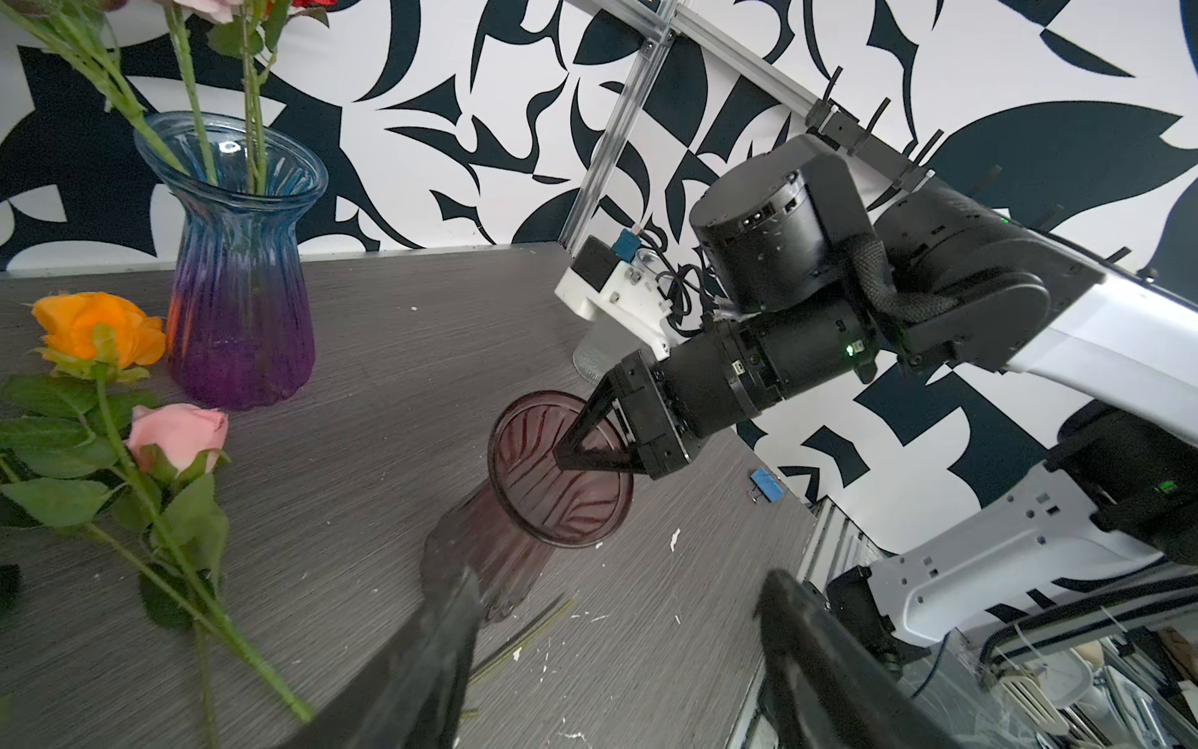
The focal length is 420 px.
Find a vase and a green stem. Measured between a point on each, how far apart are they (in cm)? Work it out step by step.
Vase: pixel (239, 321), depth ≈ 34.9 cm
Green stem: pixel (234, 638), depth ≈ 28.1 cm
Gap in the image plane ≈ 21.3 cm
Depth gap = 34.9 - 28.1 = 6.8 cm
Distance = √(gap in the image plane² + depth gap²) = √(21.3² + 6.8²) = 22.4 cm
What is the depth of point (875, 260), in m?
0.19
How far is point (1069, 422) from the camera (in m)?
0.32
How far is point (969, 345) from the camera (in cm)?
20.1
